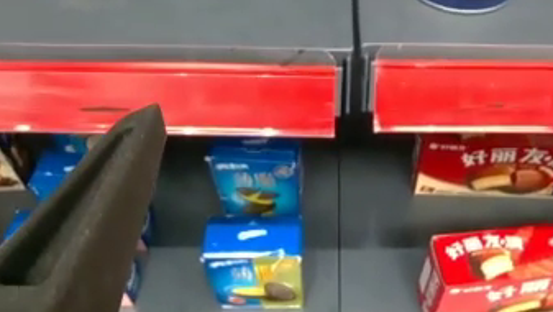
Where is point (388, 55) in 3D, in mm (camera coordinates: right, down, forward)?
(58, -52, 269)

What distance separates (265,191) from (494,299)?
257 millimetres

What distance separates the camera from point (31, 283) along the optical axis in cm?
8.4

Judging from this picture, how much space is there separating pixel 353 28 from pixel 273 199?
1.074ft

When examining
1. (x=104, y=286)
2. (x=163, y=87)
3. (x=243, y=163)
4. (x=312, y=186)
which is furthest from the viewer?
(x=312, y=186)

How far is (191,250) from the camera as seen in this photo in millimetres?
611

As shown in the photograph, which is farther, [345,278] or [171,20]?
[345,278]

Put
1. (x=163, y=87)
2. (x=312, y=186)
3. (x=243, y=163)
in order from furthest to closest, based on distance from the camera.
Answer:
(x=312, y=186) → (x=243, y=163) → (x=163, y=87)

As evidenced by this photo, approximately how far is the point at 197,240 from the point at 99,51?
0.358 metres

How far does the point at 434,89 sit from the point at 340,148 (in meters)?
0.430

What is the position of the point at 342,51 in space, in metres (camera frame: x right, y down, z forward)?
(0.035, -0.054, 0.273)

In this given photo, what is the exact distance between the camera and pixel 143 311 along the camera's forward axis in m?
0.577

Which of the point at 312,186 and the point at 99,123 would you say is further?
the point at 312,186

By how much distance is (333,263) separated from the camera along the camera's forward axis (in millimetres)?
609

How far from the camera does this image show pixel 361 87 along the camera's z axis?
28.2 centimetres

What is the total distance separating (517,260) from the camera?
0.486m

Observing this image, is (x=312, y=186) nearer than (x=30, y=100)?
No

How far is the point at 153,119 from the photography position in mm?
117

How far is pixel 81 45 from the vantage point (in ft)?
0.969

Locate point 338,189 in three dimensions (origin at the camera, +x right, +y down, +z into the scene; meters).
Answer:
(0.080, 0.041, 0.665)

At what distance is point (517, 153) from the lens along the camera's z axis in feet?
1.916

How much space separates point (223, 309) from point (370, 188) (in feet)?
0.743
